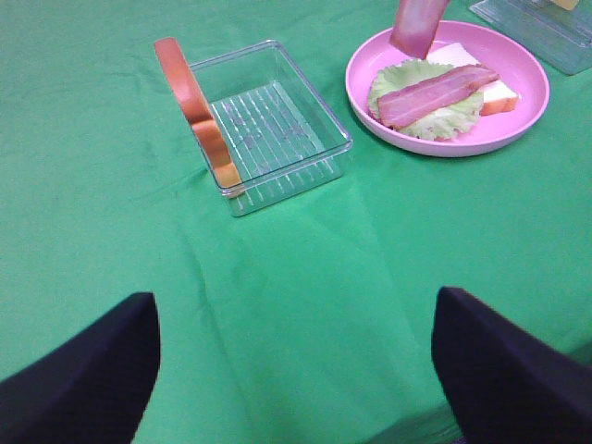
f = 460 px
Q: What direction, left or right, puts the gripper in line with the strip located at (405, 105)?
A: From what I can see, right.
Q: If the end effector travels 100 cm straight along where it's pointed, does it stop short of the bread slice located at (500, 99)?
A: no
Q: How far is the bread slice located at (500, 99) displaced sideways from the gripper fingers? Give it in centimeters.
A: 22.2 cm right, roughly.
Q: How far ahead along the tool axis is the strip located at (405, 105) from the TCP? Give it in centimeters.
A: Around 36.6 cm forward.
